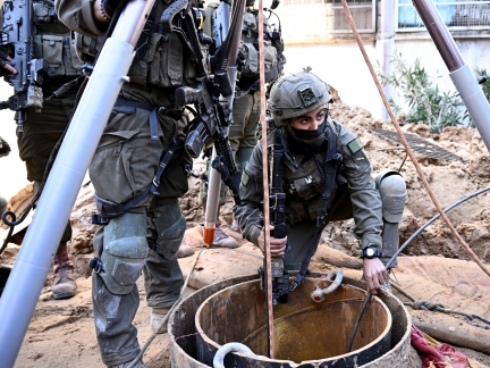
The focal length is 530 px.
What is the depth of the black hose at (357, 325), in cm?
269.5
